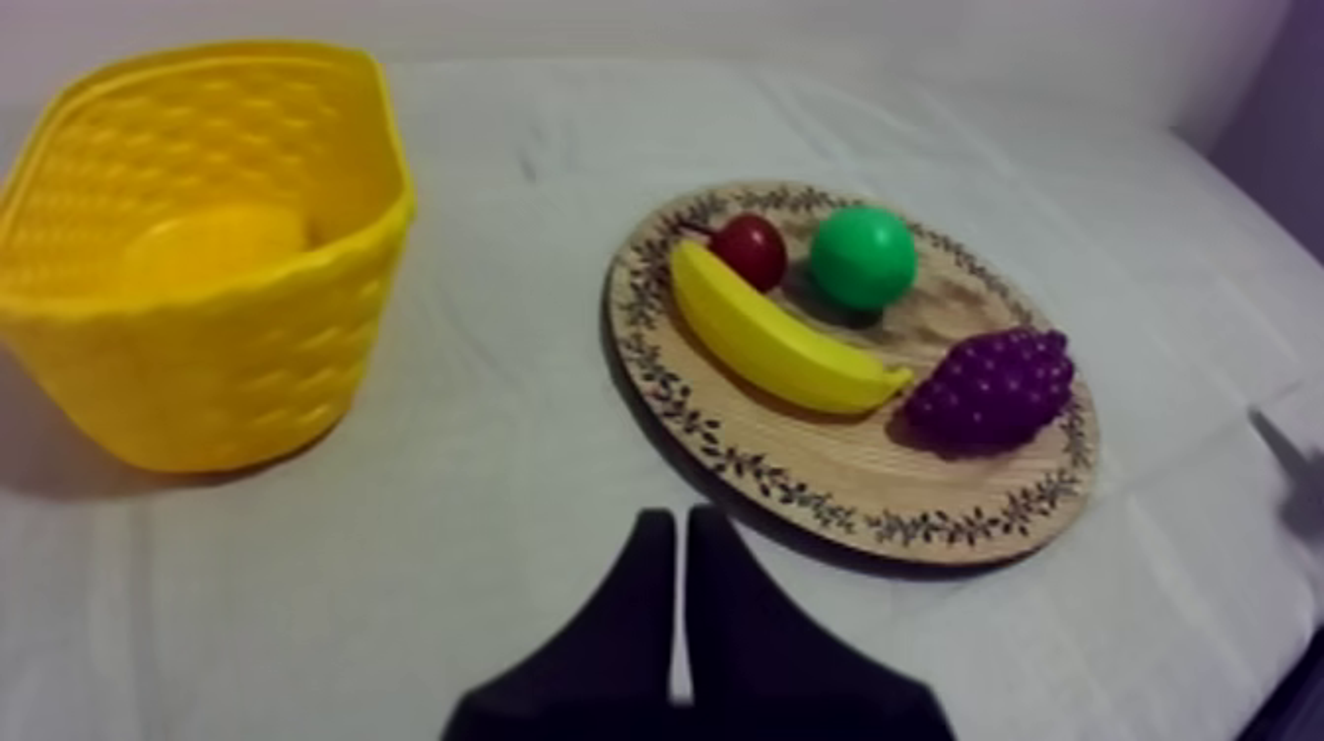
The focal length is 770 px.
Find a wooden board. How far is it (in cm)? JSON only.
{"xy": [913, 505], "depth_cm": 36.7}
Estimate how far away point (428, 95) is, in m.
0.570
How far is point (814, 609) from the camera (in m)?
0.319
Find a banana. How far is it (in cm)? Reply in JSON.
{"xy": [816, 371], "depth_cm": 38.7}
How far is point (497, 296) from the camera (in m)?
0.421
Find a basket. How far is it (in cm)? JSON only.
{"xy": [209, 202], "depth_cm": 40.3}
